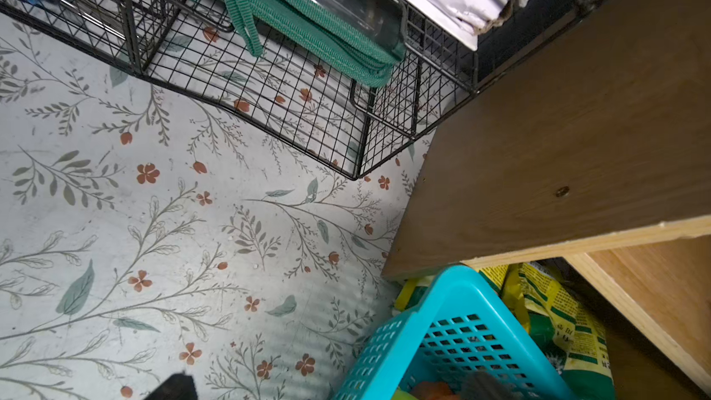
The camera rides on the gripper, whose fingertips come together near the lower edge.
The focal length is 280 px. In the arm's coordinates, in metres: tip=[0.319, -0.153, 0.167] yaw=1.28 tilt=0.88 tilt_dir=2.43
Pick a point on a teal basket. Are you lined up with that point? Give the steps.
Teal basket: at (459, 335)
Going straight down, the gripper lands at: (241, 350)
Error right in the image: about 0.168 m
Error up in the image: about 0.008 m
Image right, in the arm's axes = (cos(yaw), sin(yaw)) = (cos(1.28), sin(1.28)) = (0.287, 0.958)
Image up, in the arm's axes = (-sin(yaw), cos(yaw)) = (-0.958, 0.287)
Move = error right * image right + error up * image up = 0.168 * (0.287, 0.958) + 0.008 * (-0.958, 0.287) = (0.041, 0.163) m
New position = tip + move = (0.319, -0.153) + (0.041, 0.163) = (0.360, 0.010) m
Distance to move = sqrt(0.041^2 + 0.163^2) = 0.168 m
Lined up (within 0.02 m)? 0.168 >= 0.02, so no
